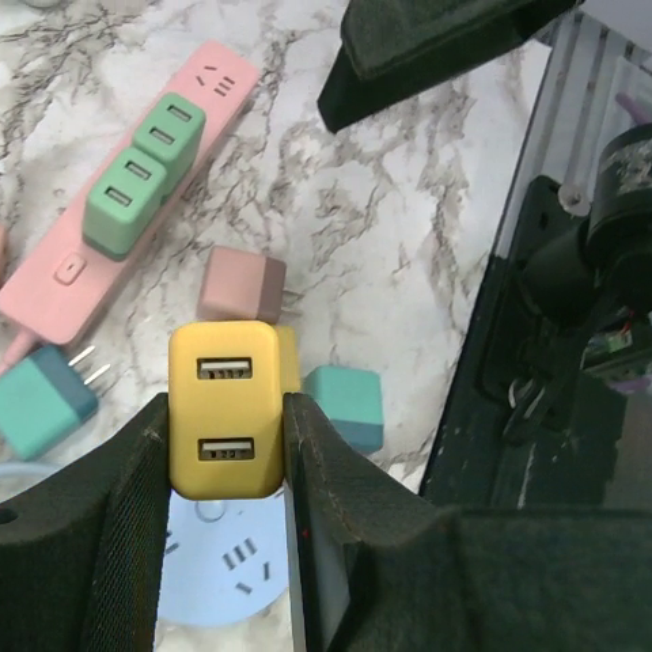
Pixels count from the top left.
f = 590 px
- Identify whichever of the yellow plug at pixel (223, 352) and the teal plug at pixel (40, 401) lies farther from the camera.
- The teal plug.
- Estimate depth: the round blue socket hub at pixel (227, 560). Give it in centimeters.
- 28.1 cm.
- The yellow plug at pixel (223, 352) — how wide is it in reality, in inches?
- 1.0 in.
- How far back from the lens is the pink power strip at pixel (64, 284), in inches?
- 11.9 in.
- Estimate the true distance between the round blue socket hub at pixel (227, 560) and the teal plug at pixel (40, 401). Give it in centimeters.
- 11.8 cm.
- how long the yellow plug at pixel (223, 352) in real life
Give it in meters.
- 0.039 m.
